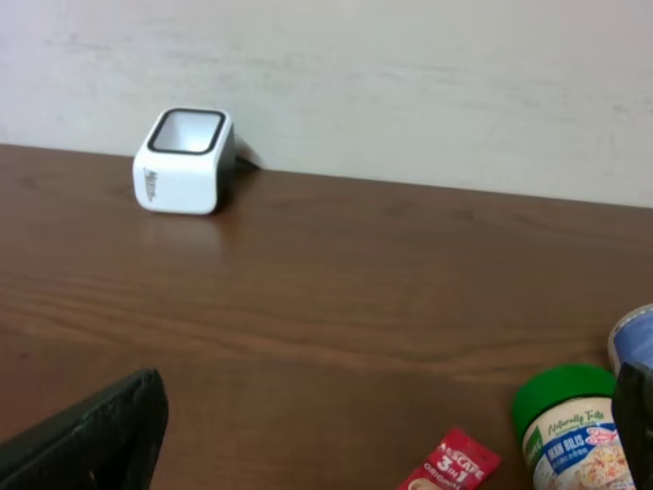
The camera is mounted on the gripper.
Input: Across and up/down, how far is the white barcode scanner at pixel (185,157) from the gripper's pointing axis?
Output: 8.2 inches to the left, 1.5 inches down
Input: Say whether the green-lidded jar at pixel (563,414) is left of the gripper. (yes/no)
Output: No
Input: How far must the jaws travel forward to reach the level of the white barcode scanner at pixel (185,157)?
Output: Roughly 15.1 inches
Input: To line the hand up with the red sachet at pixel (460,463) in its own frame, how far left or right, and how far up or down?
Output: 1.8 inches to the right, 6.0 inches down
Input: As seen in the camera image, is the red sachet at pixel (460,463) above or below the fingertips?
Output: Below
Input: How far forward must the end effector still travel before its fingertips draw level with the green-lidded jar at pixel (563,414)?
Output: Roughly 3.9 inches
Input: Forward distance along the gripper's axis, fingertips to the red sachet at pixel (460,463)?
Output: Roughly 4.3 inches
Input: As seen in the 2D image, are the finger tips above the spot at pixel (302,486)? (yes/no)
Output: Yes
